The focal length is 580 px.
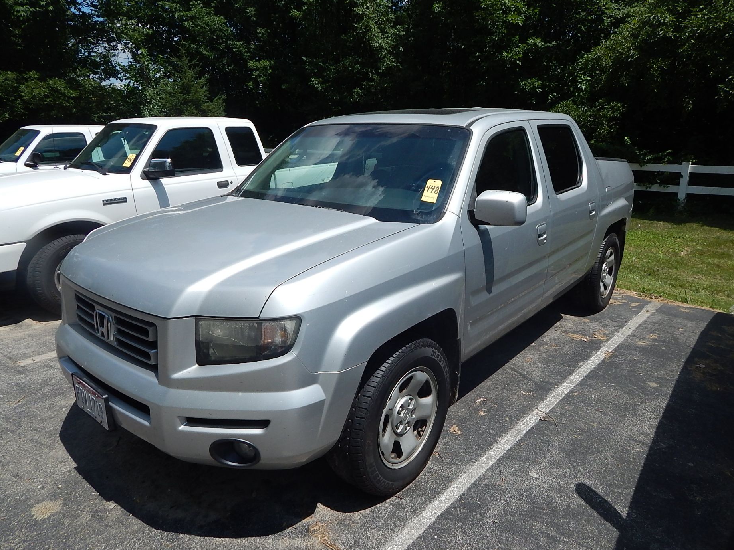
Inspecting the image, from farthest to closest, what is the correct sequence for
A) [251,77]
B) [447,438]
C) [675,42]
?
[251,77], [675,42], [447,438]

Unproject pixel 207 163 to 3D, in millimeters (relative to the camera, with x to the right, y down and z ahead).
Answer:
(-1872, -1310, 6772)

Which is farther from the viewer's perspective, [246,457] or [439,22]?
[439,22]

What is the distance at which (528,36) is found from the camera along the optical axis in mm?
14283

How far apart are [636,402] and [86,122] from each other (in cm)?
1712

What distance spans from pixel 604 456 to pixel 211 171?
5.18 meters

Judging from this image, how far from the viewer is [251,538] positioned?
2.71 meters

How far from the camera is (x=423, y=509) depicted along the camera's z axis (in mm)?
2919

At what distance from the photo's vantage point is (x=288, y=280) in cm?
246

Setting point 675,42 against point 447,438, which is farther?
point 675,42

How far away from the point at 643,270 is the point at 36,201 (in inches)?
282

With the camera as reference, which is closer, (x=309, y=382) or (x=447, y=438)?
(x=309, y=382)

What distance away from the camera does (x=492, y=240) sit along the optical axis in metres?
3.43

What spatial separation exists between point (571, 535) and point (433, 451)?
83 centimetres

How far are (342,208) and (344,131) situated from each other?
0.88 m

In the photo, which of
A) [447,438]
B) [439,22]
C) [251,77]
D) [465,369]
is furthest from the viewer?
[251,77]

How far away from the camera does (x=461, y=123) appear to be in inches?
144

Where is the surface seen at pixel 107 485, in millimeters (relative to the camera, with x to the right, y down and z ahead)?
(-1387, 1125, 3072)

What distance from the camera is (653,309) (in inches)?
241

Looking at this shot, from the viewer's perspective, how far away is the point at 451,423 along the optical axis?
3.75 m

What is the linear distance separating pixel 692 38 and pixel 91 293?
1163 centimetres

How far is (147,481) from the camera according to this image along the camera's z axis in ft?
10.2

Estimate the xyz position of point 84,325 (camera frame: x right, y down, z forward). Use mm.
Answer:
(-1459, 264, 2982)
